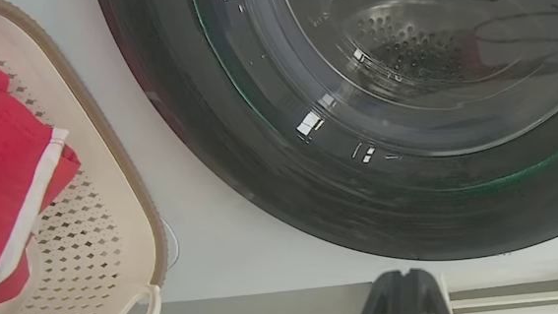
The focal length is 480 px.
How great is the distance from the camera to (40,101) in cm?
49.3

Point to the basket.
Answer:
[109, 225]

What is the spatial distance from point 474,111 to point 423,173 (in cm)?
7.5

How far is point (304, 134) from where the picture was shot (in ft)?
1.56

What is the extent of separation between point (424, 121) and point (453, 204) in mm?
86

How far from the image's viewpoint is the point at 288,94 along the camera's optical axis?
471 mm

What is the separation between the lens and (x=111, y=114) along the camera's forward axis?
19.53 inches

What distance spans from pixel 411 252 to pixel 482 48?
19.6cm

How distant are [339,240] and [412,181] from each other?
0.09 metres

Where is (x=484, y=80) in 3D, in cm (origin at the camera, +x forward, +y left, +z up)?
(42.1, -18.4, 7.2)

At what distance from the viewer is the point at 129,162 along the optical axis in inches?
19.80

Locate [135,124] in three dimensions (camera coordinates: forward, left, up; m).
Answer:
(0.494, 0.125, 0.026)

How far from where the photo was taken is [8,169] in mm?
431

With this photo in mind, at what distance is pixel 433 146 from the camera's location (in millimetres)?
451

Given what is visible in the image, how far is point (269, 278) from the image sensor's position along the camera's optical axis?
0.53 meters
